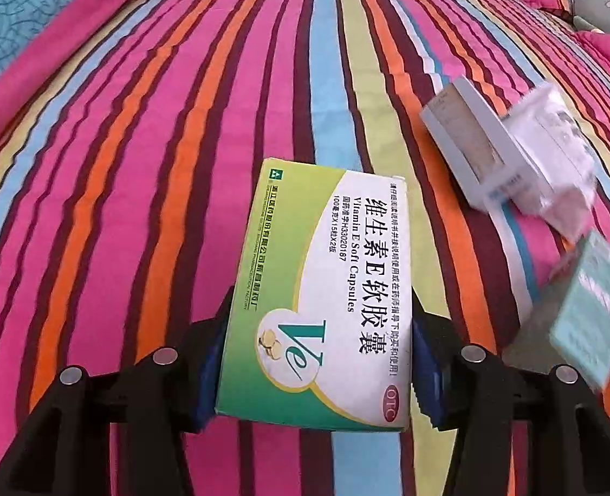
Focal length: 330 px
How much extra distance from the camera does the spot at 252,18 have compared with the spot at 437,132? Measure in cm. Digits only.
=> 11.8
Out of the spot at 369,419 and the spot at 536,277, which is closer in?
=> spot at 369,419
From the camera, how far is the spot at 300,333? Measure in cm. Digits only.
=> 8.5
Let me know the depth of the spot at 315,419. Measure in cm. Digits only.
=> 7.9
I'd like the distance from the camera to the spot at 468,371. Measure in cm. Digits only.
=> 6.7
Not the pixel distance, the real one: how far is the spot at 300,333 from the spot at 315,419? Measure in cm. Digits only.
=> 2.4
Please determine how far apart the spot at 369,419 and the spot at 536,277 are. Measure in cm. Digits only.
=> 16.0
